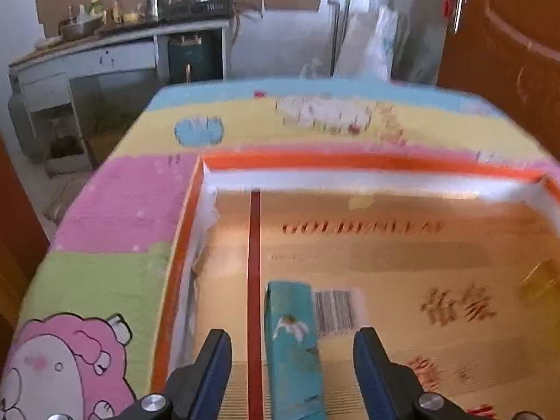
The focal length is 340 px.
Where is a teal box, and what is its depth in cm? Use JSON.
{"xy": [294, 361], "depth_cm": 14.0}
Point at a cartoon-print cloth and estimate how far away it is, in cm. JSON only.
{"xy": [121, 195], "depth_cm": 24.2}
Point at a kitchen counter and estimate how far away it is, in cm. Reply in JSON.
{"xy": [121, 35], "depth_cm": 117.3}
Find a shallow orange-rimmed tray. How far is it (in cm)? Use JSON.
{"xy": [353, 162], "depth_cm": 23.4}
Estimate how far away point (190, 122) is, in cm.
34.2
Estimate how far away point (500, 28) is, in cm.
61.5
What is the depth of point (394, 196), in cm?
24.7
